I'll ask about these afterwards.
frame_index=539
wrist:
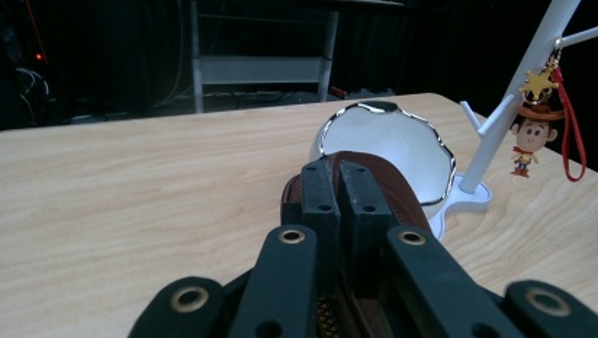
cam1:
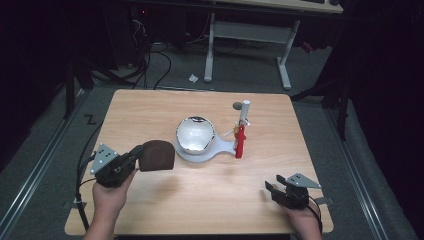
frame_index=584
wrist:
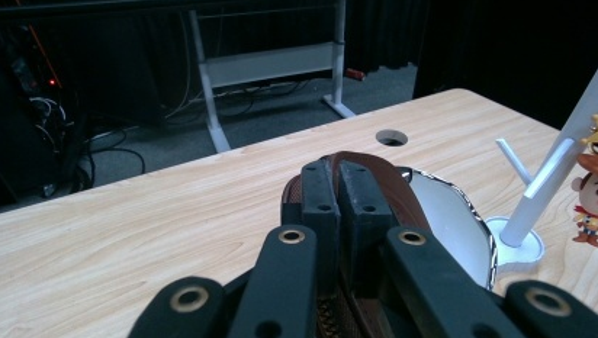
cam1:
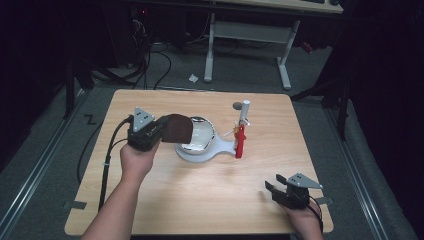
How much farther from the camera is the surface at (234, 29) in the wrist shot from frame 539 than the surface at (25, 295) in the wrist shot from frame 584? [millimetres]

1349 millimetres

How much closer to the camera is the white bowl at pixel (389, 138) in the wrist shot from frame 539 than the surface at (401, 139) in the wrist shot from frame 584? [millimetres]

159 millimetres

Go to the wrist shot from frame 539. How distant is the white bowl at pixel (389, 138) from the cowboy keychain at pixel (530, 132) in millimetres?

Approximately 135 millimetres

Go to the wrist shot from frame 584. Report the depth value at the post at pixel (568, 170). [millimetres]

Approximately 243 millimetres

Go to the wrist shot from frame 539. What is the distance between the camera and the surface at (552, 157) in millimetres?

Approximately 524 millimetres

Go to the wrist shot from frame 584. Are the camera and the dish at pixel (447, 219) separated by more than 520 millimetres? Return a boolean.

False

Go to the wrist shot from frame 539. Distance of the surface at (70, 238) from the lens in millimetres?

Approximately 278 millimetres

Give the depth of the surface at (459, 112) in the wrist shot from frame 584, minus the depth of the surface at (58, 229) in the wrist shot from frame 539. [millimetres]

271 millimetres

